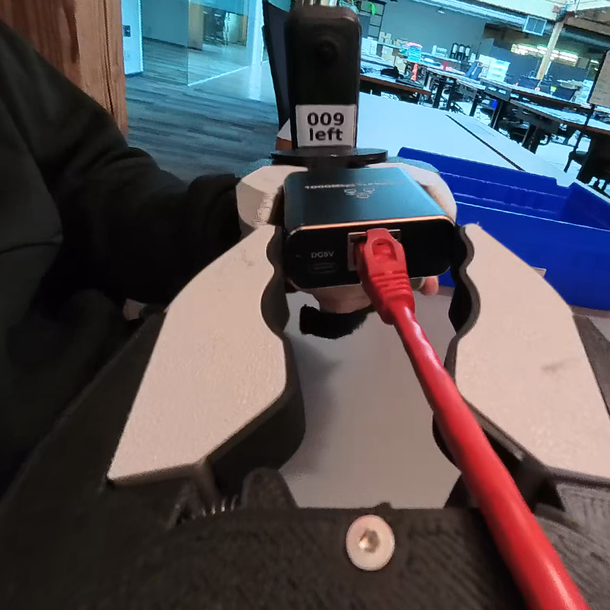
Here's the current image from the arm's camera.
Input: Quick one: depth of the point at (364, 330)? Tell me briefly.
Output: Maybe 14.4 inches.
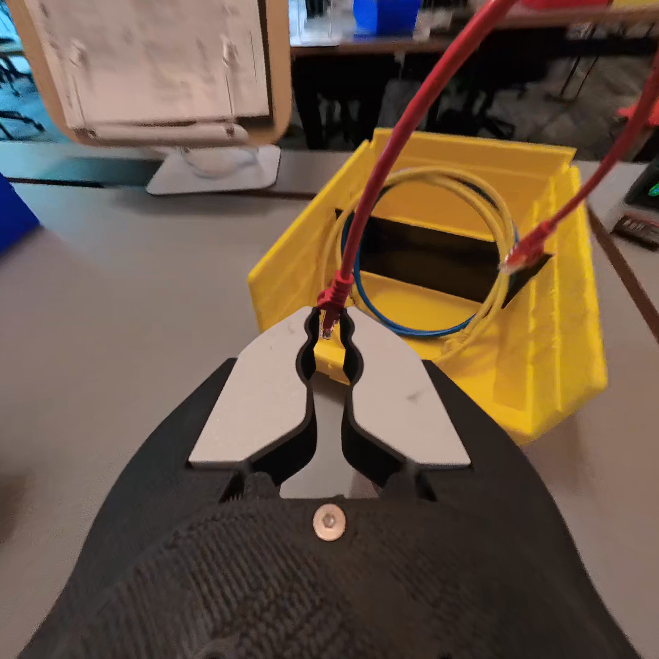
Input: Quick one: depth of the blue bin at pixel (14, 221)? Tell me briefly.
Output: Maybe 15.9 inches.
